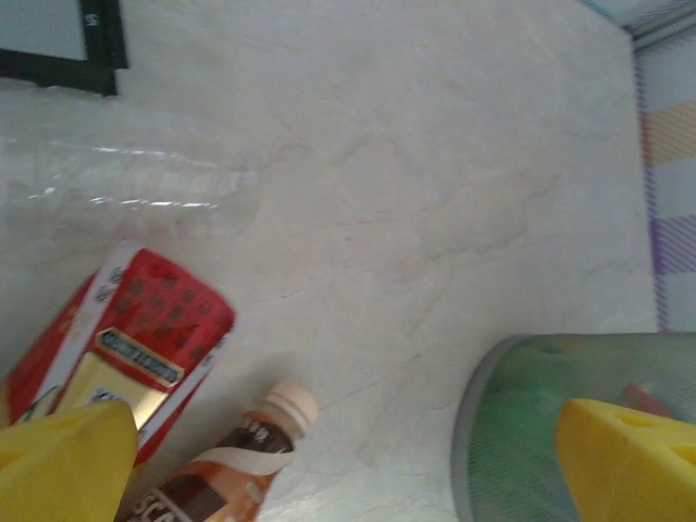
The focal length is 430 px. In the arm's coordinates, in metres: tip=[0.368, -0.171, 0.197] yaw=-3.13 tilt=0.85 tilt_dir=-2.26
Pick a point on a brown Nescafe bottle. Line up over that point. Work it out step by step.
Brown Nescafe bottle: pixel (223, 484)
Where the gripper would land: (192, 380)
Gap right in the image ≈ 0.024 m
Gap up in the image ≈ -0.052 m
Image right, in the arm's axes = (cos(yaw), sin(yaw)) = (cos(-3.13), sin(-3.13)) = (-1.000, -0.012)
Image up, in the arm's axes = (-sin(yaw), cos(yaw)) = (0.012, -1.000)
Move = gap right · image right + gap up · image up = 0.024 · (-1.000, -0.012) + (-0.052) · (0.012, -1.000) = (-0.025, 0.052) m
New position = tip + move = (0.368, -0.171) + (-0.025, 0.052) = (0.343, -0.119) m
Length of the move = √((-0.025)² + 0.052²) = 0.058 m
Lined up before moving (within 0.02 m)? 0.058 ≥ 0.02, so no
